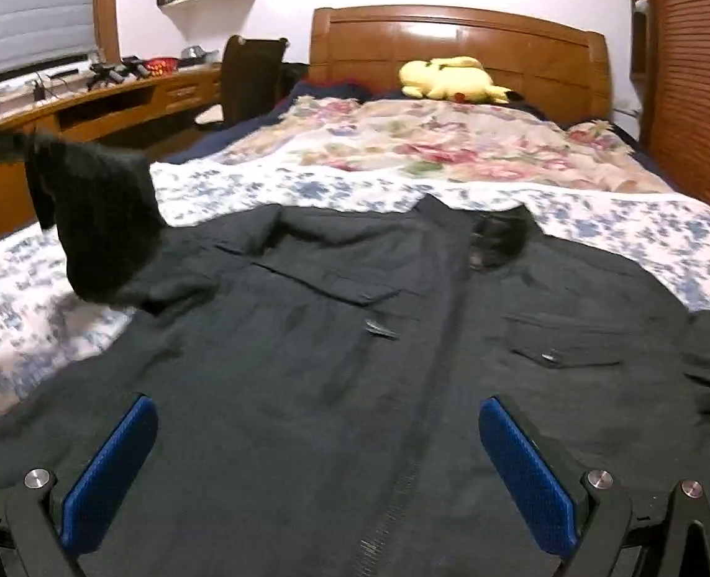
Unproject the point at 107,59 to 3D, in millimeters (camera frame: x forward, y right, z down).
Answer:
(1391, -1189, -1144)

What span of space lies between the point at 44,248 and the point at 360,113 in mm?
1239

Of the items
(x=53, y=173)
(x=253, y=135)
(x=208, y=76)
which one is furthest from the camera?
(x=208, y=76)

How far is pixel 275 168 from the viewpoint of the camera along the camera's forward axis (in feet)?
2.866

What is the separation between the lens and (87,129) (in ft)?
3.547

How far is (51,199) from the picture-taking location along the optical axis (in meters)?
0.277

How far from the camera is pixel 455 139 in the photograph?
48.06 inches

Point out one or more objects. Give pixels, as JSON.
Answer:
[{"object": "black jacket", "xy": [382, 362]}]

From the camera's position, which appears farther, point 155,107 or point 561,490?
point 155,107

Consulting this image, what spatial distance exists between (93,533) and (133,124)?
1666 mm

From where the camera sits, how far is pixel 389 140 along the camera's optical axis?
115.0 centimetres

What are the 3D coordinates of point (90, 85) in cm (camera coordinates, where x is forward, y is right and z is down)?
(124.0, -112.7, -89.9)

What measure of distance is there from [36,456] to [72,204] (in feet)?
0.754

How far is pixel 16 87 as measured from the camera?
3.186 feet

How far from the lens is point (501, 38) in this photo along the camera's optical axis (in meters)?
1.464

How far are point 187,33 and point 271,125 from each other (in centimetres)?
129.0

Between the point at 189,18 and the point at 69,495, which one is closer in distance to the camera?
the point at 69,495

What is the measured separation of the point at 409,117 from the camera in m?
1.390
